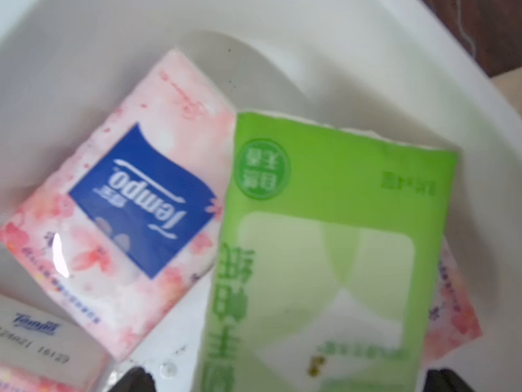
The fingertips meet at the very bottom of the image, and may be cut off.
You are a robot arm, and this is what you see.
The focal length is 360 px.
To line the gripper up with the pink-and-blue packs at (127,211), it should move 2 inches to the left and 1 inch up.
